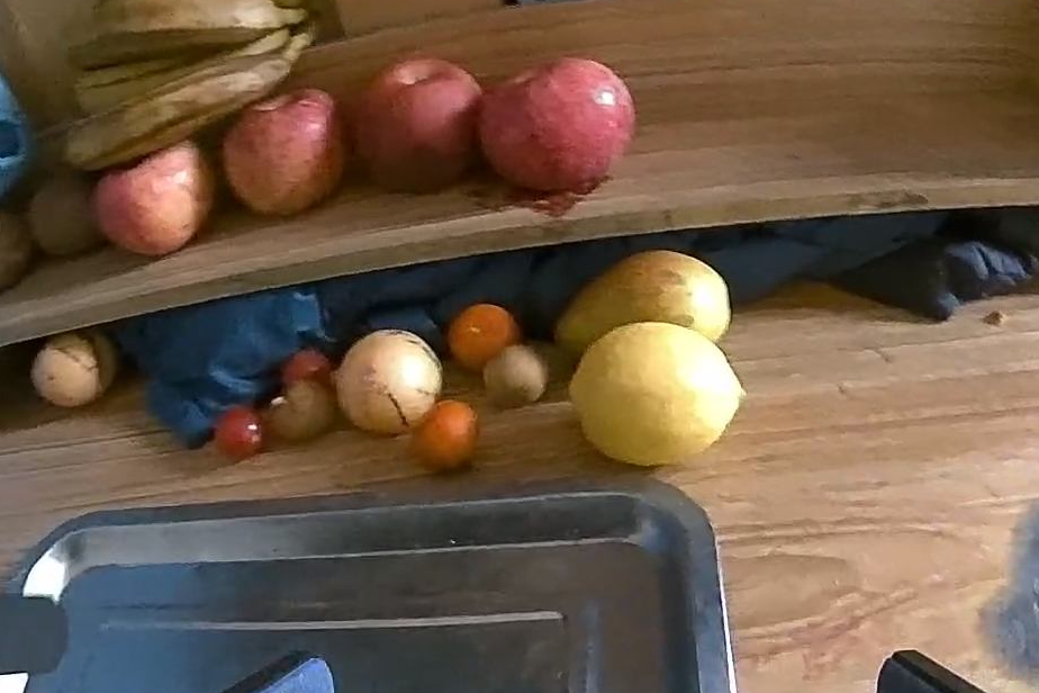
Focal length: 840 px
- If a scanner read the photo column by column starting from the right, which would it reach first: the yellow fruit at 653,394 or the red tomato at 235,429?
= the yellow fruit
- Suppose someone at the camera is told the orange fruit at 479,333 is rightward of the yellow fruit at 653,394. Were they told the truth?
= no
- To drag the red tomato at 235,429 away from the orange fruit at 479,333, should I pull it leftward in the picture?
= yes
